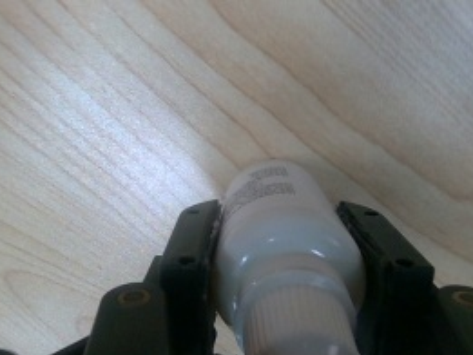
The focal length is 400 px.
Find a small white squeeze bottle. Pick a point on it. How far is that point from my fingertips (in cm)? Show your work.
Where the fingertips would meet: at (269, 240), depth ~ 11.2 cm
Small white squeeze bottle: at (289, 279), depth ~ 7.0 cm
Ahead = object depth - fingertip depth = 7.0 - 11.2 = -4.2 cm
Right of the fingertips ~ 0.0 cm
Down from the fingertips ~ 0.5 cm
Distance = sqrt(ahead**2 + right**2 + down**2) = sqrt((-4.2)**2 + 0.0**2 + 0.5**2) = 4.2 cm
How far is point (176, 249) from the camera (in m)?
0.081
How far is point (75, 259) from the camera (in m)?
0.134
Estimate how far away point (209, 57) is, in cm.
11.0
